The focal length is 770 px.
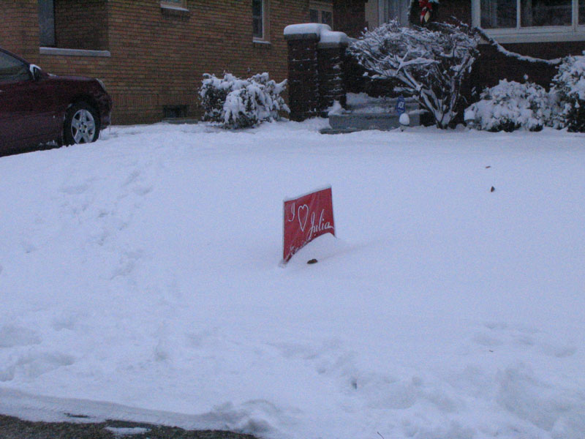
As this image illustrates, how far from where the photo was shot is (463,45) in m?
12.0

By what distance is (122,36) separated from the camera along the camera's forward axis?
15883 millimetres

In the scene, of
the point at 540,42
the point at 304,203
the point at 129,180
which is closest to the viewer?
the point at 304,203

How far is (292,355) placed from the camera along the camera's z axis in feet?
12.8

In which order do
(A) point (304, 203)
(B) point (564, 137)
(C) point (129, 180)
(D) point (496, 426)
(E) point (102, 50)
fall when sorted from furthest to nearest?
(E) point (102, 50), (B) point (564, 137), (C) point (129, 180), (A) point (304, 203), (D) point (496, 426)

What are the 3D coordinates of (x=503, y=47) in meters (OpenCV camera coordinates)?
(3.63, -2.97, 13.33)

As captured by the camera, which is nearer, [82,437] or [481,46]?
[82,437]

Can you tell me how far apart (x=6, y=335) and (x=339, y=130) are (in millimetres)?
8852

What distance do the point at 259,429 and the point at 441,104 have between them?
9719 mm

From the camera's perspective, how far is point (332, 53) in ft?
46.4

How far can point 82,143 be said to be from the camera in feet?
34.8

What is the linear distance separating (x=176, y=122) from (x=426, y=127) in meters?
5.68

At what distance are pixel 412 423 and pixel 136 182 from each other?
5.26 meters

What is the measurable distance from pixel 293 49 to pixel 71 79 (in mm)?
4893

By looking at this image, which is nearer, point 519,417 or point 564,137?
point 519,417

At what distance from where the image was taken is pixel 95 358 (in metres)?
3.98

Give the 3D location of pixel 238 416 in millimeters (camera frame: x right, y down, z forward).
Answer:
(-233, 841, 3303)

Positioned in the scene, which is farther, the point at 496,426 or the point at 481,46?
the point at 481,46

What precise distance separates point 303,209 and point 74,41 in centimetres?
1196

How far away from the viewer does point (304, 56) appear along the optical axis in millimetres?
14141

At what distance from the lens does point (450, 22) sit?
1380 cm

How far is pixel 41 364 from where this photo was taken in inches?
154

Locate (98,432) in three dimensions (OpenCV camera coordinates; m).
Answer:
(-0.82, 0.90, 3.28)
